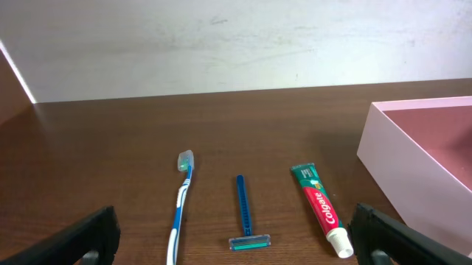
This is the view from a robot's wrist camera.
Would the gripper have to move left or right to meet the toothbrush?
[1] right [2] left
2
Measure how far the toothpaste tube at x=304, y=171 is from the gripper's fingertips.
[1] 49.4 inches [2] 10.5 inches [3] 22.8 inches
2
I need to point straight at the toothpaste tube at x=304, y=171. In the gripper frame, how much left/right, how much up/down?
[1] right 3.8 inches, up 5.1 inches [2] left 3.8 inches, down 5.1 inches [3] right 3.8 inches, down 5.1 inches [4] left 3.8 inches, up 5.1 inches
3
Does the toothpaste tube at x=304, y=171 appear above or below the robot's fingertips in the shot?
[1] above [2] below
1
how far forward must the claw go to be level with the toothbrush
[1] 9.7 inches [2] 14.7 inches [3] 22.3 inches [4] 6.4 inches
1
